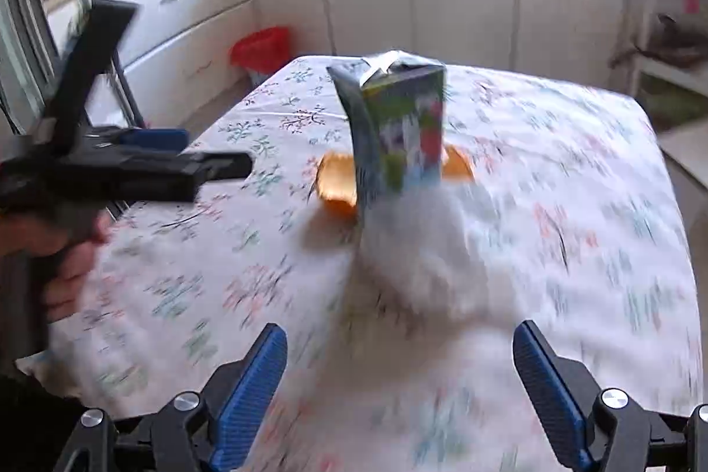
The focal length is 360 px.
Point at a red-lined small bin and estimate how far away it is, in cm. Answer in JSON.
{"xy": [261, 52], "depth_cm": 120.8}
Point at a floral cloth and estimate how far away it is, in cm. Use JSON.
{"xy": [401, 466], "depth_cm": 14.5}
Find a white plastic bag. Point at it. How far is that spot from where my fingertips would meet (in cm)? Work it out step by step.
Where the fingertips would meet: pixel (403, 335), depth ≈ 12.9 cm
White plastic bag: pixel (434, 244), depth ≈ 18.2 cm
Ahead = object depth - fingertip depth = 18.2 - 12.9 = 5.3 cm
Right of the fingertips ≈ 1.6 cm
Down from the fingertips ≈ -3.3 cm
Straight-line distance = sqrt(ahead^2 + right^2 + down^2) = sqrt(5.3^2 + 1.6^2 + (-3.3)^2) = 6.4 cm
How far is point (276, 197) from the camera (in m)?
0.284
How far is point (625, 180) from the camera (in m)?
0.268
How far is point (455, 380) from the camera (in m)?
0.174
